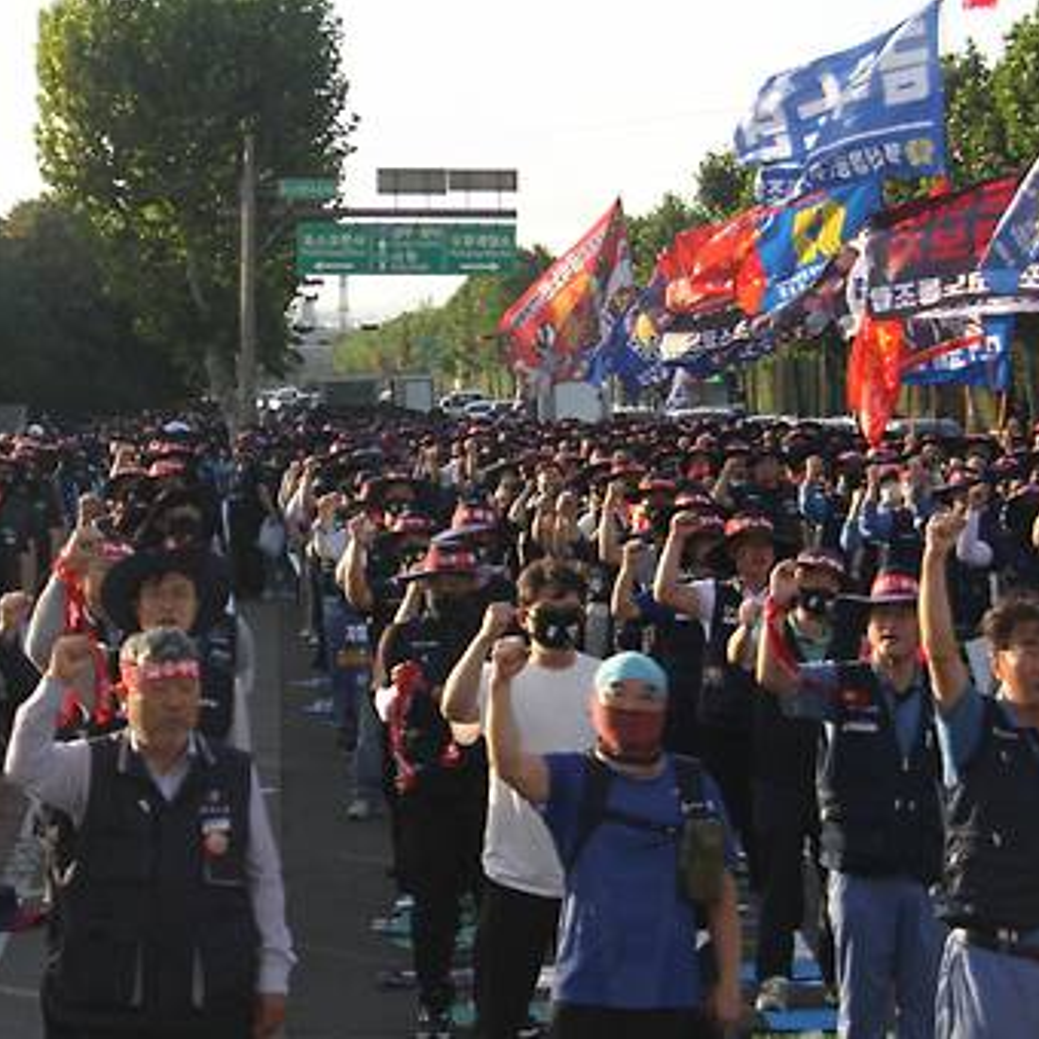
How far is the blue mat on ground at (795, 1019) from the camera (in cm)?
906.2
